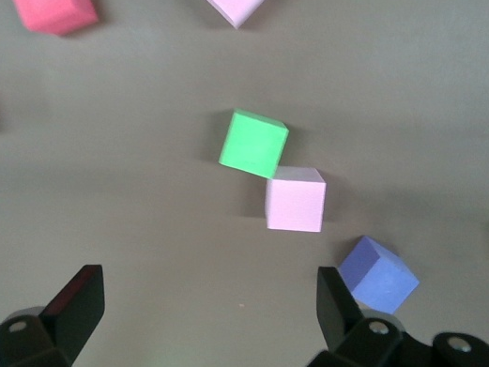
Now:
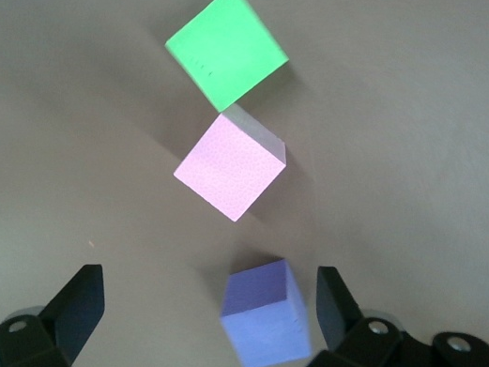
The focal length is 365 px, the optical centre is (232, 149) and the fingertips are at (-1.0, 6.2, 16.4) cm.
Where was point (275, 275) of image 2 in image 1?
[365, 248]
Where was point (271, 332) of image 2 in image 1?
[386, 283]
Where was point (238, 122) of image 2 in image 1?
[283, 176]
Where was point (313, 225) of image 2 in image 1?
[366, 203]
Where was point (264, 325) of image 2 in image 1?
[379, 281]
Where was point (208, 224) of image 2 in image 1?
[304, 244]
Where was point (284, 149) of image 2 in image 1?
[318, 172]
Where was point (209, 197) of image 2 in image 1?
[295, 227]
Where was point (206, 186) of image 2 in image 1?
[289, 222]
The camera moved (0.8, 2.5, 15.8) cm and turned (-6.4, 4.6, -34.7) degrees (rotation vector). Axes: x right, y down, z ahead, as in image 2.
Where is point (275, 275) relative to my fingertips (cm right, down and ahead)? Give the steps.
Match in image 1: (365, 248)
Lens distortion: small
Corrected for the turn = (365, 248) rotated by (6.4, -4.6, 34.7) degrees = (267, 253)
Shift in y = 253 − 275 = -22 px
Pixels from centre = 253 − 149 = 104 px
Depth = (focal length × move down − pixels from centre × move ahead) ÷ shift = (365 × 2.5 − 104 × 15.8) ÷ (-22) = (912.5 − 1643.2) ÷ (-22) = -730.7 ÷ (-22) = 33.2 cm
Right of the camera = (x − centre x) × depth ÷ focal length = (275 − 232) × 33.2 ÷ 365 = 3.9 cm
Down from the camera = (y − centre y) × depth ÷ focal length = (275 − 149) × 33.2 ÷ 365 = 11.5 cm
From the fingertips = (right, down, depth) − fingertips = (3.9, 11.5, 33.2) − (-1.0, 6.2, 16.4) = (4.9, 5.3, 16.8) cm
Is that point where the fingertips would close? no
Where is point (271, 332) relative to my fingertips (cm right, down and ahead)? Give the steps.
Match in image 1: (386, 283)
Lens distortion: small
Corrected for the turn = (386, 283) rotated by (6.4, -4.6, 34.7) degrees = (264, 289)
Shift in y = 289 − 332 = -43 px
Pixels from centre = 289 − 149 = 140 px
Depth = (focal length × move down − pixels from centre × move ahead) ÷ shift = (365 × 2.5 − 140 × 15.8) ÷ (-43) = (912.5 − 2212) ÷ (-43) = -1299.5 ÷ (-43) = 30.2 cm
Right of the camera ≈ 3.2 cm
Down from the camera ≈ 15.3 cm
From the fingertips = (right, down, depth) − fingertips = (3.2, 15.3, 30.2) − (-1.0, 6.2, 16.4) = (4.2, 9.1, 13.8) cm
Is that point where the fingertips would close? no
